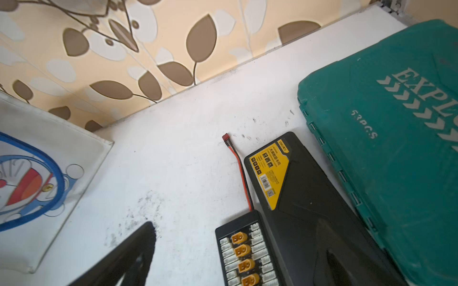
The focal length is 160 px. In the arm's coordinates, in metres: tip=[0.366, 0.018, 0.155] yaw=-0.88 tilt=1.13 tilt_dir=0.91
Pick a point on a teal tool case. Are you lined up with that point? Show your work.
Teal tool case: at (396, 124)
Where the gripper would land, going straight down: (275, 247)
Gap right in the picture: about 0.146 m
Gap up in the picture: about 0.097 m
Picture right, in the arm's axes = (cos(yaw), sin(yaw)) = (cos(-0.88), sin(-0.88)) = (0.637, -0.771)
Picture up, in the arm's axes = (-sin(yaw), cos(yaw)) = (0.771, 0.637)
Move = gap right * picture right + gap up * picture up = 0.146 * (0.637, -0.771) + 0.097 * (0.771, 0.637) = (0.168, -0.051) m
New position = tip + move = (0.366, 0.018) + (0.168, -0.051) = (0.534, -0.033) m
Length of the move = sqrt(0.168^2 + (-0.051)^2) = 0.176 m
Lined up (within 0.02 m)? 0.176 >= 0.02, so no
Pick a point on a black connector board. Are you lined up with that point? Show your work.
Black connector board: at (245, 257)
Where the gripper would land, going straight down: (275, 247)
Gap right in the picture: about -0.037 m
Gap up in the picture: about -0.009 m
Picture right, in the arm's axes = (cos(yaw), sin(yaw)) = (cos(-0.88), sin(-0.88)) = (0.637, -0.771)
Picture up, in the arm's axes = (-sin(yaw), cos(yaw)) = (0.771, 0.637)
Move = gap right * picture right + gap up * picture up = -0.037 * (0.637, -0.771) + (-0.009) * (0.771, 0.637) = (-0.031, 0.023) m
New position = tip + move = (0.366, 0.018) + (-0.031, 0.023) = (0.335, 0.041) m
Length of the move = sqrt((-0.031)^2 + 0.023^2) = 0.039 m
Lined up (within 0.02 m)? 0.039 >= 0.02, so no
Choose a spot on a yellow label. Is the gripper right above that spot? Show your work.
Yellow label: at (269, 171)
Where the gripper would land, going straight down: (275, 247)
Gap right in the picture: about 0.005 m, after correcting for the viewing angle (in raw pixels, the point is left of the landing spot)
Gap up in the picture: about 0.083 m
Picture right, in the arm's axes = (cos(yaw), sin(yaw)) = (cos(-0.88), sin(-0.88)) = (0.637, -0.771)
Picture up, in the arm's axes = (-sin(yaw), cos(yaw)) = (0.771, 0.637)
Move = gap right * picture right + gap up * picture up = 0.005 * (0.637, -0.771) + 0.083 * (0.771, 0.637) = (0.067, 0.049) m
New position = tip + move = (0.366, 0.018) + (0.067, 0.049) = (0.433, 0.067) m
Length of the move = sqrt(0.067^2 + 0.049^2) = 0.083 m
Lined up (within 0.02 m)? 0.083 >= 0.02, so no
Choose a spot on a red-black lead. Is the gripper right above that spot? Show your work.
Red-black lead: at (238, 161)
Where the gripper would land, going straight down: (275, 247)
Gap right in the picture: about -0.048 m
Gap up in the picture: about 0.116 m
Picture right, in the arm's axes = (cos(yaw), sin(yaw)) = (cos(-0.88), sin(-0.88)) = (0.637, -0.771)
Picture up, in the arm's axes = (-sin(yaw), cos(yaw)) = (0.771, 0.637)
Move = gap right * picture right + gap up * picture up = -0.048 * (0.637, -0.771) + 0.116 * (0.771, 0.637) = (0.059, 0.111) m
New position = tip + move = (0.366, 0.018) + (0.059, 0.111) = (0.425, 0.129) m
Length of the move = sqrt(0.059^2 + 0.111^2) = 0.126 m
Lined up (within 0.02 m)? 0.126 >= 0.02, so no
